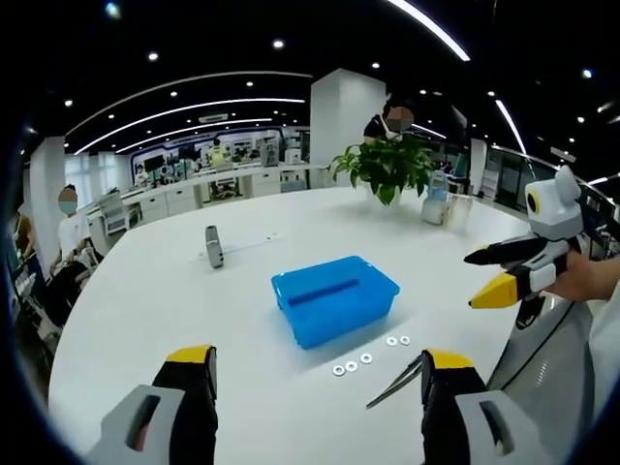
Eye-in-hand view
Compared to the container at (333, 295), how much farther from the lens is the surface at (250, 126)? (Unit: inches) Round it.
168
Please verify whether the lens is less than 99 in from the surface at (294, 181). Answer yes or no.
no
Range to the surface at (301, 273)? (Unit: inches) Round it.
13
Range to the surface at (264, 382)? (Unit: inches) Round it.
8
